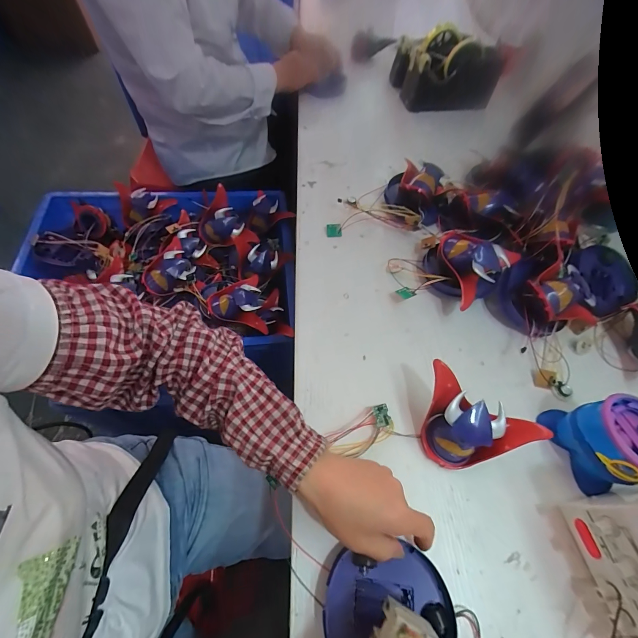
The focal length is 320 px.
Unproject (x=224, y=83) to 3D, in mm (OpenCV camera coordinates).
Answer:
(-176, -440, 588)

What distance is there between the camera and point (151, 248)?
2.217ft

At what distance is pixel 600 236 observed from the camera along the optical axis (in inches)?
21.81

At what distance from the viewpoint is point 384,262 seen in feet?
1.62

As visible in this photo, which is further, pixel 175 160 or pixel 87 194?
pixel 175 160

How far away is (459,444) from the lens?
0.33m

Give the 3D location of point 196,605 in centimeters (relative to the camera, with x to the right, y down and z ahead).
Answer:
(-17.7, 41.2, 45.4)

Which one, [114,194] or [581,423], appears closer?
[581,423]

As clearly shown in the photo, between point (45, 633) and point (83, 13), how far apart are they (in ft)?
7.03

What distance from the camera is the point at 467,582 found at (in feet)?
1.01

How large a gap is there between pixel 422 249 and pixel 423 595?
1.390ft

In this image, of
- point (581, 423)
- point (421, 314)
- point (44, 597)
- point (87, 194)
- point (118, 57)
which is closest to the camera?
point (44, 597)

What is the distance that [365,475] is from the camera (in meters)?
0.29

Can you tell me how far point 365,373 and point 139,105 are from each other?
730mm

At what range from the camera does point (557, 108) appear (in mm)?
492

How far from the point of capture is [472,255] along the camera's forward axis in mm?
428

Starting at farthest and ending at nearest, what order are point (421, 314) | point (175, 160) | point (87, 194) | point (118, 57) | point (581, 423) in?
1. point (175, 160)
2. point (87, 194)
3. point (118, 57)
4. point (421, 314)
5. point (581, 423)

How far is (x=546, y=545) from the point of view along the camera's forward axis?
328mm

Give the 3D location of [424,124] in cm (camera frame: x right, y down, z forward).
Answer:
(26.5, -48.7, 78.9)

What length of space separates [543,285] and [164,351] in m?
0.47

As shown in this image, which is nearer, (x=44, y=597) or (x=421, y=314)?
(x=44, y=597)

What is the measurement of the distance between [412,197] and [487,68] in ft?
1.50

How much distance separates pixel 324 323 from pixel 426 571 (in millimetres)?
287
